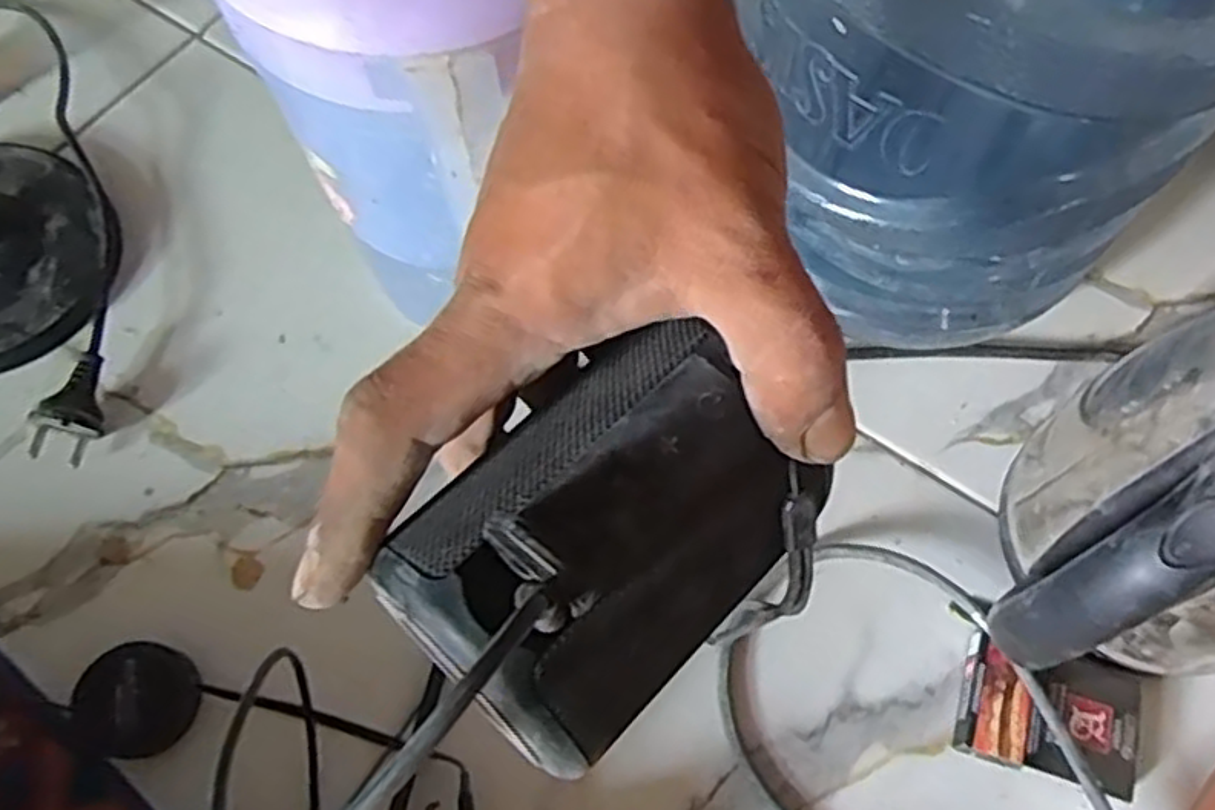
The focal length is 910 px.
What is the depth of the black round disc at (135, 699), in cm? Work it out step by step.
Endpoints: (69, 699), (201, 699)
Actual size ≈ 6.4 cm
Size in the image = 201 − 69 = 132 px
Distance from the camera = focal length × actual size / size in the image = 910 × 6.4 / 132 = 44.1 cm
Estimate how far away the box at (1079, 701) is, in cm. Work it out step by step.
Endpoints: (959, 693), (1141, 747)
Actual size ≈ 9.7 cm
Size in the image = √((1141 − 959)² + (747 − 693)²) = 190 px
Distance from the camera = focal length × actual size / size in the image = 910 × 9.7 / 190 = 46.5 cm
